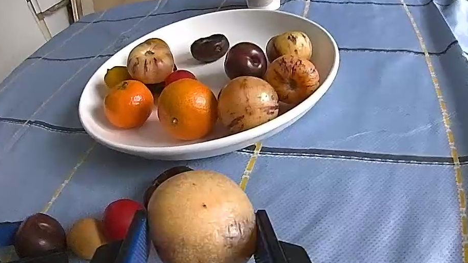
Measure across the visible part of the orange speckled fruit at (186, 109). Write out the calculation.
Physical size ≈ 4.5 cm
Edge pixels: (157, 109), (216, 109)
Size in pixels = 216 - 157 = 59 px
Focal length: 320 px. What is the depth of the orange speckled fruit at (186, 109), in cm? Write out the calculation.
Depth = focal length * physical size / size in pixels = 320 * 4.5 / 59 = 24.4 cm
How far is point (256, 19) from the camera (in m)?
0.366
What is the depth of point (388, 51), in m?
0.301
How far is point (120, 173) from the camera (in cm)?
26.0
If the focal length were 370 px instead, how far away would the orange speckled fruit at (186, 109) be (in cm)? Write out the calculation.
Depth = focal length * physical size / size in pixels = 370 * 4.5 / 59 = 28.2 cm
